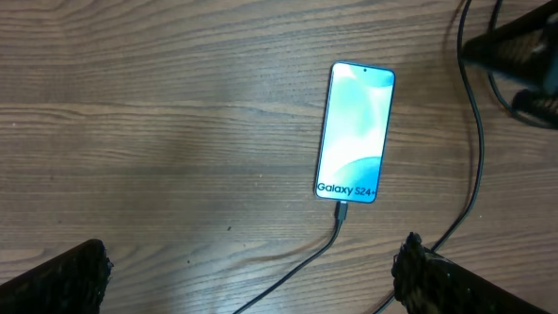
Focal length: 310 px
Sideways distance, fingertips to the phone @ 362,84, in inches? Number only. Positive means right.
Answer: 4.7
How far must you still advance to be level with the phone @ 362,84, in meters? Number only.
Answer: 0.277
